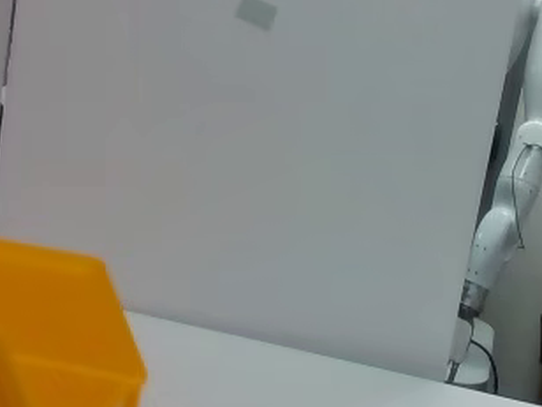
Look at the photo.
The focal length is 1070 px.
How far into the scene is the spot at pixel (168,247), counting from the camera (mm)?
It's roughly 890 mm from the lens.
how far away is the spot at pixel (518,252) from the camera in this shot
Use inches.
Looks like 115.0 in.
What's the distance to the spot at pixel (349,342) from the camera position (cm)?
Maybe 87.6 cm.
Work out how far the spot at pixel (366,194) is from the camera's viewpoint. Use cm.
85.4 cm, roughly.
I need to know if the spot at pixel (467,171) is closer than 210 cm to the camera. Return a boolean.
true
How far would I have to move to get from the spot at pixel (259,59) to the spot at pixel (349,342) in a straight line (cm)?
It's about 24.2 cm.
